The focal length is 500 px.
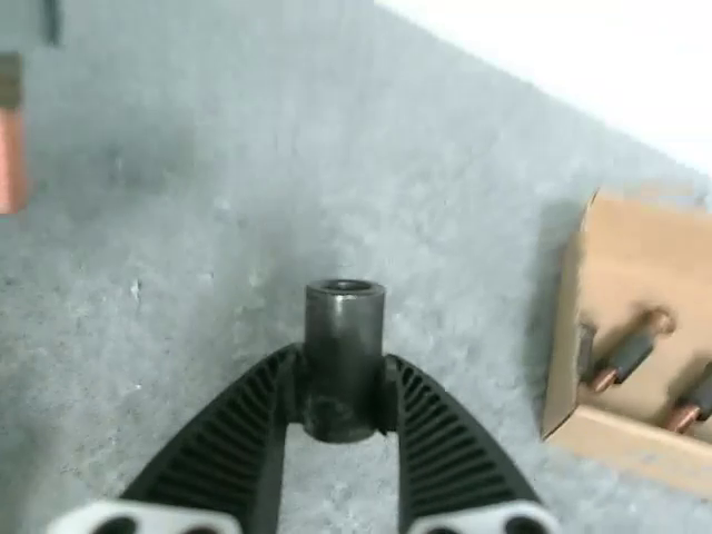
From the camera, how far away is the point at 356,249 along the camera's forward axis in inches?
13.53

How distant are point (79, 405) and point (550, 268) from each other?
0.982 ft

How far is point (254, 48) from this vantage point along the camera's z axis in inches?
18.36

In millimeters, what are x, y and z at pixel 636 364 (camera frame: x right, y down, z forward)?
(155, 56, 291)

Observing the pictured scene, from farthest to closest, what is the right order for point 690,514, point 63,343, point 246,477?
point 63,343 > point 690,514 > point 246,477

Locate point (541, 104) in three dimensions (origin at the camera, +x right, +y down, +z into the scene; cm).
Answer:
(15.1, -14.2, 43.9)

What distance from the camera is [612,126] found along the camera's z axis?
0.43 meters

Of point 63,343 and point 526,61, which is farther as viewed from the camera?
point 526,61

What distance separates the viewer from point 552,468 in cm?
26.9

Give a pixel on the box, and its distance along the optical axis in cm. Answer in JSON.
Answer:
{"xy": [656, 256], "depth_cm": 33.9}

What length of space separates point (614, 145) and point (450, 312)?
0.720 ft

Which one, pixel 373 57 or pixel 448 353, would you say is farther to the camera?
pixel 373 57

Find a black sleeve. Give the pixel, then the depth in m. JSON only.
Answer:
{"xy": [343, 339], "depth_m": 0.111}

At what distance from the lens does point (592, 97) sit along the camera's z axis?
44.6cm

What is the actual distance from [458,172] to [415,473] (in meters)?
0.33

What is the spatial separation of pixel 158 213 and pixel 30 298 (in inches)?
3.71

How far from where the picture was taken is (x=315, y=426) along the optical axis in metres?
0.11

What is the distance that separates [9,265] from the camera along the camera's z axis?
1.063 feet

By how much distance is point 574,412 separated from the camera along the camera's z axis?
0.24 m
